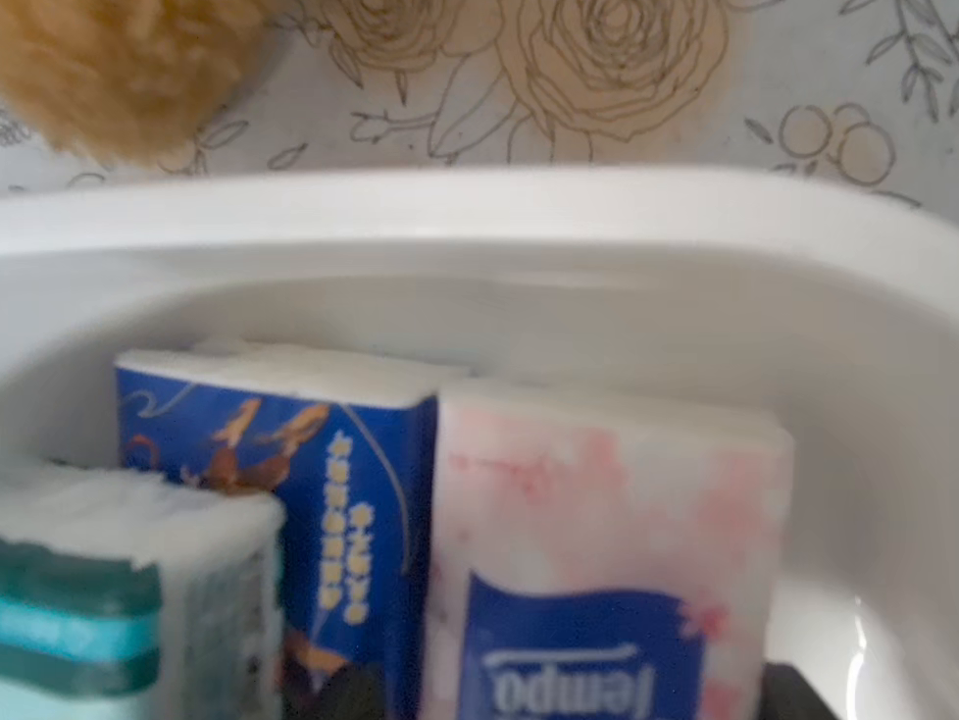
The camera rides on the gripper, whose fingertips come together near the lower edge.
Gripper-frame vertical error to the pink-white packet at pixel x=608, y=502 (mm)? up by 29
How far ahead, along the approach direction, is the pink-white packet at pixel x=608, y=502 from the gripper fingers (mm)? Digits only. 6
